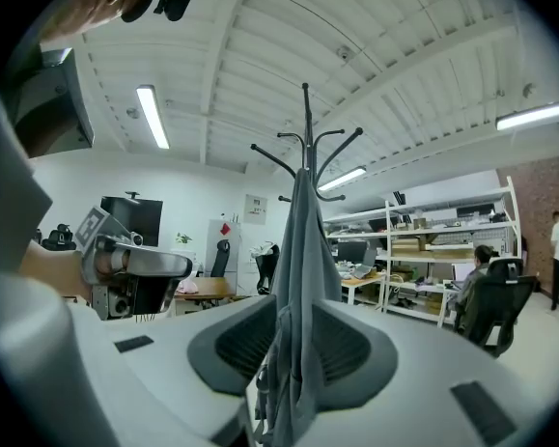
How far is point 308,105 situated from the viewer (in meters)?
0.412

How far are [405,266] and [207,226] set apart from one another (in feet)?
12.238

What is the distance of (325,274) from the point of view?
0.265 metres

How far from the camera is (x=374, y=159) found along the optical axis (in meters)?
2.396

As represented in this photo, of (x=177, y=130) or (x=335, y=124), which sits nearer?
(x=335, y=124)

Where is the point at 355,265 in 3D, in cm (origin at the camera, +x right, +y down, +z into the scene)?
(123.4, 69.4, 213.4)

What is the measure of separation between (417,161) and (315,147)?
3.027 m

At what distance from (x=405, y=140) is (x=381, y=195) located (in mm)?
1637

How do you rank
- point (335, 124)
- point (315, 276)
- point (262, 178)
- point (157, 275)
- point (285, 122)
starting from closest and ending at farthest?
point (157, 275)
point (315, 276)
point (335, 124)
point (285, 122)
point (262, 178)

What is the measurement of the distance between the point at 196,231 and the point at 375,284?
3535 millimetres

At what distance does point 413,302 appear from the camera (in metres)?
1.684

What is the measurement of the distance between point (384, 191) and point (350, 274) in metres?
2.173

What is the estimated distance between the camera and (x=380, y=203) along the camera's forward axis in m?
3.757

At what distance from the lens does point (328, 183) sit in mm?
2836

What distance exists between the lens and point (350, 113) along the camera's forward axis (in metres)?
1.362

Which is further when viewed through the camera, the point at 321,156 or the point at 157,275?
the point at 321,156

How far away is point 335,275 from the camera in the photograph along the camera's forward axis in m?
0.266

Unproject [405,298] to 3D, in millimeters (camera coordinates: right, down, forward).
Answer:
(2167, 1312, 1827)

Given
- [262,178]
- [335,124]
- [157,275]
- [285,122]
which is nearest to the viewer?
[157,275]

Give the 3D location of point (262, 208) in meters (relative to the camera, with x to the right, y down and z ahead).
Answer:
(-0.378, -0.336, 3.150)

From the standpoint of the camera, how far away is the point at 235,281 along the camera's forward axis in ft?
7.858

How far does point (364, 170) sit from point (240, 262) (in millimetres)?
2791

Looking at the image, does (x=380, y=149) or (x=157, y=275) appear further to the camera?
(x=380, y=149)
